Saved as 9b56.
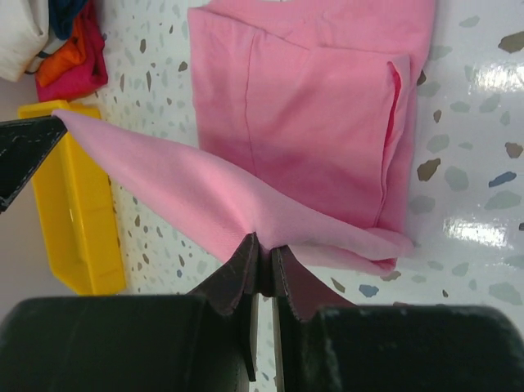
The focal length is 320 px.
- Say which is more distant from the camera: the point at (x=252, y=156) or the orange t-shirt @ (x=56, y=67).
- the orange t-shirt @ (x=56, y=67)
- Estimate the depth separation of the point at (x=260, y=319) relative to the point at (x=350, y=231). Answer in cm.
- 21 centimetres
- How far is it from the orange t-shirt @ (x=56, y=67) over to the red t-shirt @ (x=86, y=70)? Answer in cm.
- 8 centimetres
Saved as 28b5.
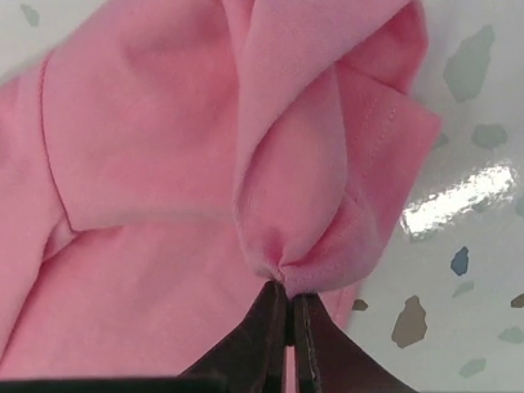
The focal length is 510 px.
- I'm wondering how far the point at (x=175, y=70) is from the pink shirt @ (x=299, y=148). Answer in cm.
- 5 centimetres
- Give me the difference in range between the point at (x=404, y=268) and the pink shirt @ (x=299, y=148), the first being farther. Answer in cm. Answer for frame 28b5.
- 4 centimetres
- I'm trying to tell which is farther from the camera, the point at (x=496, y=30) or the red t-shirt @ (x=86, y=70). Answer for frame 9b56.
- the red t-shirt @ (x=86, y=70)
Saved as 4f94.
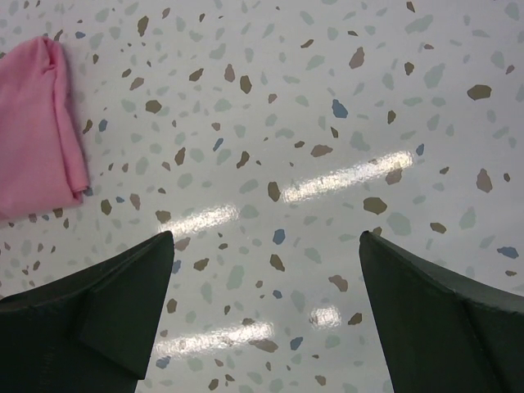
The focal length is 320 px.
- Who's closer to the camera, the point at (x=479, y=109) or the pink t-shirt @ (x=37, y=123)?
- the point at (x=479, y=109)
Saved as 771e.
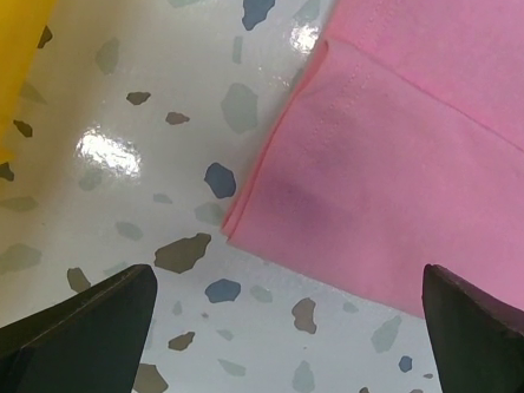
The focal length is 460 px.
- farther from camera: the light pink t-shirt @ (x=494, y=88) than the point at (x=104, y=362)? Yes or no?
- yes
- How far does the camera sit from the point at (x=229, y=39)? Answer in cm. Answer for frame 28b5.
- 16 centimetres
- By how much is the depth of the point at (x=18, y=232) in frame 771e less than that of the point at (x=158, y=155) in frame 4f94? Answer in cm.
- 16 centimetres
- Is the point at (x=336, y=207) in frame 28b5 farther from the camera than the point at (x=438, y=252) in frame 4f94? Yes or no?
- no
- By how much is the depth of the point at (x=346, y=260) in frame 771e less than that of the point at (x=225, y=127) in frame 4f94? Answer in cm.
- 13 centimetres
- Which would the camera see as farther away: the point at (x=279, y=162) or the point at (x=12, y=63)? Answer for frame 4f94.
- the point at (x=12, y=63)
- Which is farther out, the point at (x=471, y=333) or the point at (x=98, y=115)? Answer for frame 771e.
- the point at (x=98, y=115)
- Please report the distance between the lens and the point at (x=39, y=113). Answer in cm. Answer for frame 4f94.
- 40 centimetres
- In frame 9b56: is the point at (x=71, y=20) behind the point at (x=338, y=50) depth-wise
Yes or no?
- yes
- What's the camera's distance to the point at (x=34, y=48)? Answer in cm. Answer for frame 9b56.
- 45 centimetres
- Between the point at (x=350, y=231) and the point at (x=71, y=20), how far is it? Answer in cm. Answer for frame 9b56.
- 50 centimetres
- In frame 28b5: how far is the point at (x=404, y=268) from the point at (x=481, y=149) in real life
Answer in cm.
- 5 centimetres
